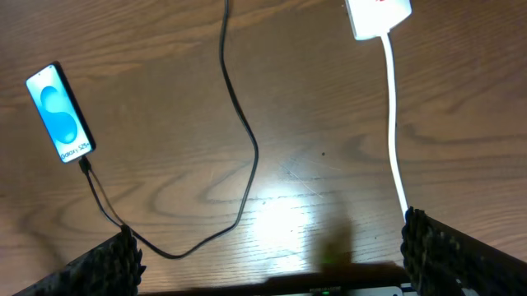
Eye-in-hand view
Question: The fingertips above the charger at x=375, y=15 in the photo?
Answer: No.

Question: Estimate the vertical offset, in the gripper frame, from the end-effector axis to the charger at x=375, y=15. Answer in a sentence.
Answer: The gripper's vertical error to the charger at x=375, y=15, expressed in its own frame, is 8.2 centimetres up.

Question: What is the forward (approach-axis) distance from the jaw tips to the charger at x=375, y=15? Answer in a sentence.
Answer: Measured along the approach axis, the fingertips are short of the charger at x=375, y=15 by 27.3 centimetres.

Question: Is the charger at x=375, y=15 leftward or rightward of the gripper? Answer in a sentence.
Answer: In the photo, the charger at x=375, y=15 is found to the right of the gripper.

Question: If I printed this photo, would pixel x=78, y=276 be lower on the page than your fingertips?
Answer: Yes.

